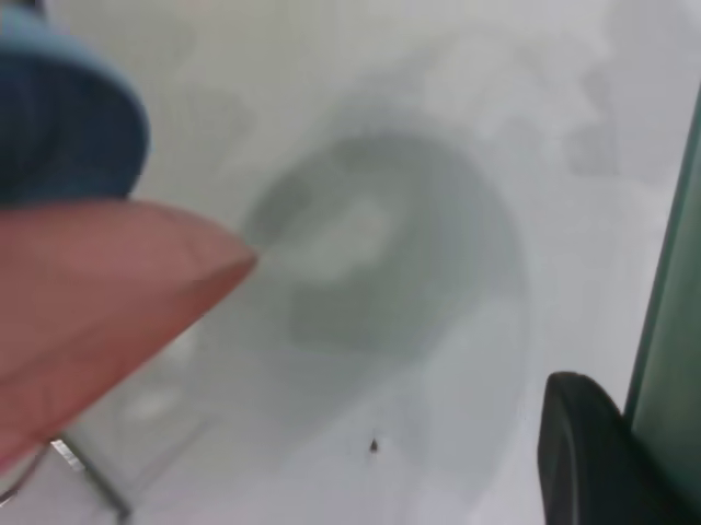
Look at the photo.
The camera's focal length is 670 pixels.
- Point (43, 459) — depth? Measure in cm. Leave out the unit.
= 24.5
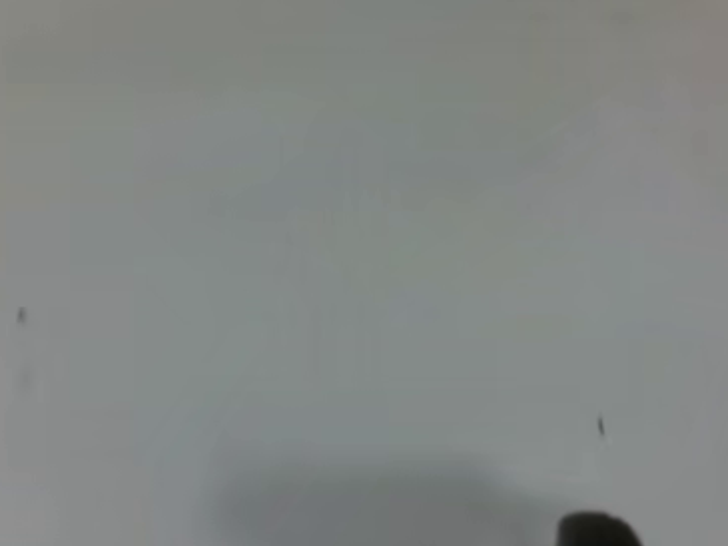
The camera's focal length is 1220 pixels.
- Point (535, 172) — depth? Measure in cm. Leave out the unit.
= 46.0
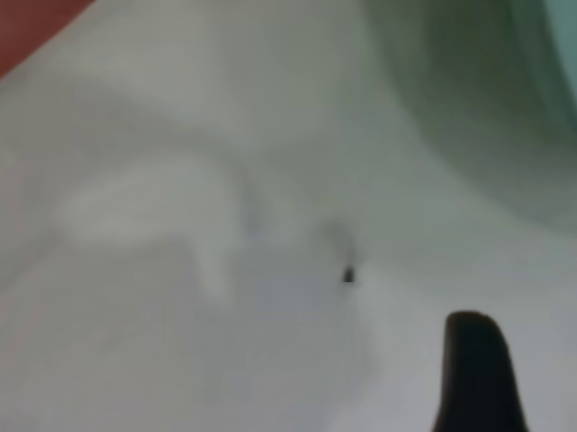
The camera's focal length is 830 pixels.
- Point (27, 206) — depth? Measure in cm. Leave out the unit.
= 21.3
